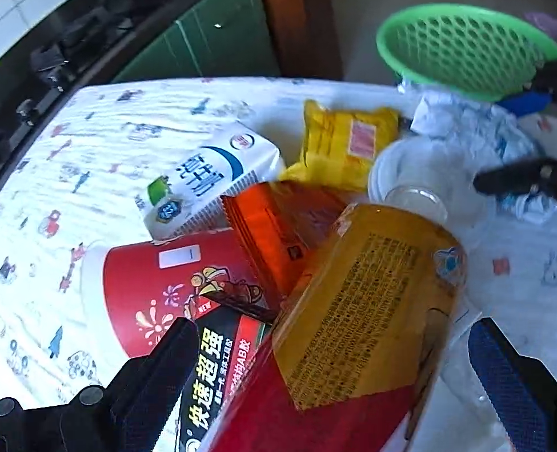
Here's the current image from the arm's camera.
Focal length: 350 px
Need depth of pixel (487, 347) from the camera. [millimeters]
89 millimeters
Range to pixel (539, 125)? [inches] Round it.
10 inches
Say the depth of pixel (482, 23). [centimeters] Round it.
42 centimeters
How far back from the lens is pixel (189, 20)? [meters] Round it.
0.77 meters
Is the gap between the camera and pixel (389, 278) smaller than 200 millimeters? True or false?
true
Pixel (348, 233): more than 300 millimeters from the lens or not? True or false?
false
